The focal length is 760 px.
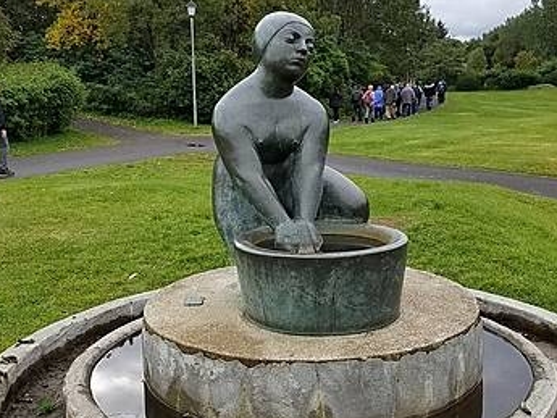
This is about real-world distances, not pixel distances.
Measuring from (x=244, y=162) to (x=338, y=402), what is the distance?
1699mm

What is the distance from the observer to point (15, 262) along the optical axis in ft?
28.2

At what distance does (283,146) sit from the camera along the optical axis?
5.19 m

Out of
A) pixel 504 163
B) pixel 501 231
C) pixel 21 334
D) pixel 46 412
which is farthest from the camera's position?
pixel 504 163

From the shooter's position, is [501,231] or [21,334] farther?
[501,231]

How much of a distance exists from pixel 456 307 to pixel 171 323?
1786mm

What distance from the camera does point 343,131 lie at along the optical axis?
82.6 feet

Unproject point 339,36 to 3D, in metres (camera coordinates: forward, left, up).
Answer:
(43.20, -3.48, 9.81)

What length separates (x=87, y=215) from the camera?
10.3m

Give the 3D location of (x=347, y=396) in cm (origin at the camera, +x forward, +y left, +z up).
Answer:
(408, -37, -100)

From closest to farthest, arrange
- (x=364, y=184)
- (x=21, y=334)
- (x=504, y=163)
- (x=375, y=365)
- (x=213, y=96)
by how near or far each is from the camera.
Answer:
(x=375, y=365) → (x=21, y=334) → (x=364, y=184) → (x=504, y=163) → (x=213, y=96)

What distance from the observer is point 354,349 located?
4.17m

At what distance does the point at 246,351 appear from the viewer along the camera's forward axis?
4.20m

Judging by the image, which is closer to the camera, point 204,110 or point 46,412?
point 46,412

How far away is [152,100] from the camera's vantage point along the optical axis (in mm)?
28108

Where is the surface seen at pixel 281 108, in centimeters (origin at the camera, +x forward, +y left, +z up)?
(515, -2, 68)

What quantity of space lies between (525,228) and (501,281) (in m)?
2.03

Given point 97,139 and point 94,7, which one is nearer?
point 97,139

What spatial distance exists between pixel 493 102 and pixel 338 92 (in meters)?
14.5

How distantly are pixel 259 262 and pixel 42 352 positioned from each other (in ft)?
7.11

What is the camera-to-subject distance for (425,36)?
52.6 metres

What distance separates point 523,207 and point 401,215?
2271 mm

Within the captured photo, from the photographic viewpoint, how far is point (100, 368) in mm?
5226
